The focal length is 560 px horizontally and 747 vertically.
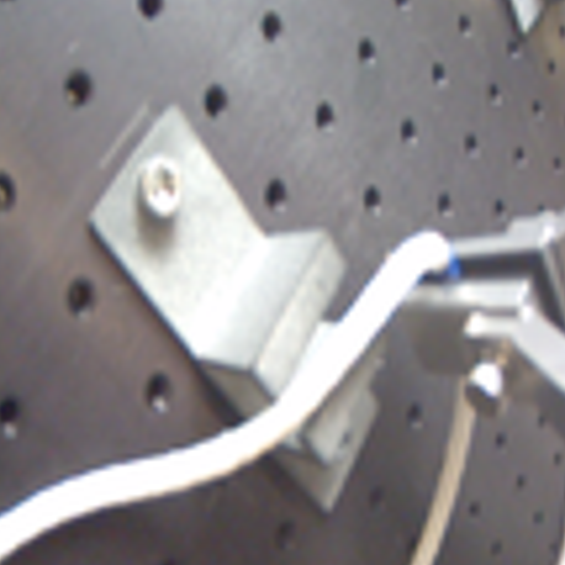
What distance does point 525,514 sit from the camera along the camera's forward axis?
0.716 feet

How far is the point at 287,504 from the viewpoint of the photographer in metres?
0.15

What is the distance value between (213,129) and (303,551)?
0.09m

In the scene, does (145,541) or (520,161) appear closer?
(145,541)

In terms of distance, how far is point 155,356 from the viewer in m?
0.13

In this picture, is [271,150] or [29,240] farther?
[271,150]

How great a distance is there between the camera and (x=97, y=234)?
117 millimetres

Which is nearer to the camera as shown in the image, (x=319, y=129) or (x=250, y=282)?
(x=250, y=282)

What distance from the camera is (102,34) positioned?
118mm

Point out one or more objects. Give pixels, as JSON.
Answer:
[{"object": "cable", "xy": [361, 319]}]

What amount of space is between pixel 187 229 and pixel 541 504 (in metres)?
0.19

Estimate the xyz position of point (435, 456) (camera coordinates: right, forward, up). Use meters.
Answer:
(0.052, 0.182, -0.045)

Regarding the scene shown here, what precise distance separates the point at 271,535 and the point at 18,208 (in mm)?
89

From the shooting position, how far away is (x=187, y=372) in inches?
5.13

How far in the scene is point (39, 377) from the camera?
0.11m

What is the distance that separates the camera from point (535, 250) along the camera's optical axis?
10.6 cm

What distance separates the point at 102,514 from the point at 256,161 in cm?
7.5

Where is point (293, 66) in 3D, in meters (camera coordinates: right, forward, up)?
(0.003, 0.148, 0.045)
